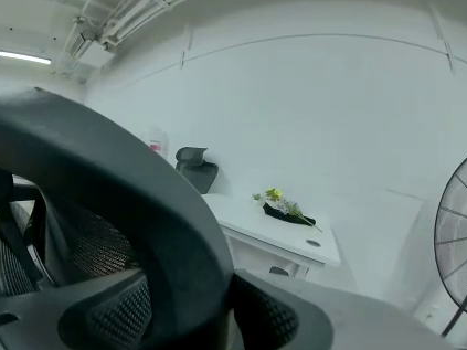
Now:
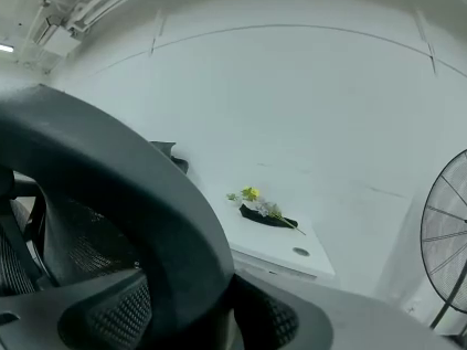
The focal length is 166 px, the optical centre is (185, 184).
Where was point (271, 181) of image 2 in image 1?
[292, 183]
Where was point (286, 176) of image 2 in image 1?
[306, 178]
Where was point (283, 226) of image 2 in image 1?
[302, 224]
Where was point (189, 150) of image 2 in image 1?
[218, 154]
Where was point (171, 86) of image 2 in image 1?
[202, 97]
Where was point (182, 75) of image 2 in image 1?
[211, 87]
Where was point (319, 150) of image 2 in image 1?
[336, 154]
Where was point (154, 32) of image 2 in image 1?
[183, 46]
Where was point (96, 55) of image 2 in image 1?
[130, 67]
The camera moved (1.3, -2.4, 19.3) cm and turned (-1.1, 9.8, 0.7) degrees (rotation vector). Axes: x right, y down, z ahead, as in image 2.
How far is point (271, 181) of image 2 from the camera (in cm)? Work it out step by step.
Match in image 1: (292, 183)
Lens distortion: too large to triangulate
Depth ≈ 112.1 cm
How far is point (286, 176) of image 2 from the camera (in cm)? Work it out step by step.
Match in image 1: (306, 178)
Lens distortion: too large to triangulate
Depth ≈ 106.5 cm
